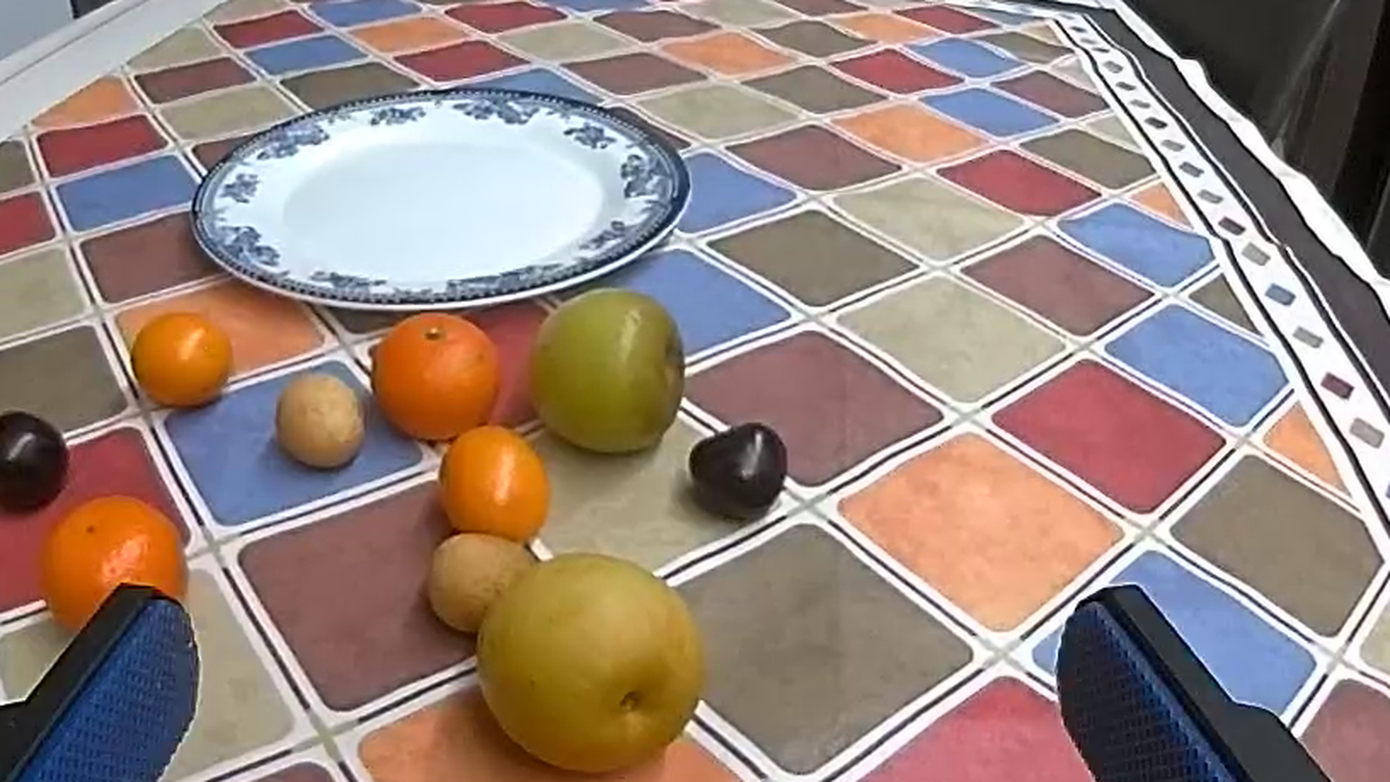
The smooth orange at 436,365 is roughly 1.5 inches across.
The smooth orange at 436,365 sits 12.3 inches from the camera.
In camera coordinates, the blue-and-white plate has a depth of 18.5 inches.
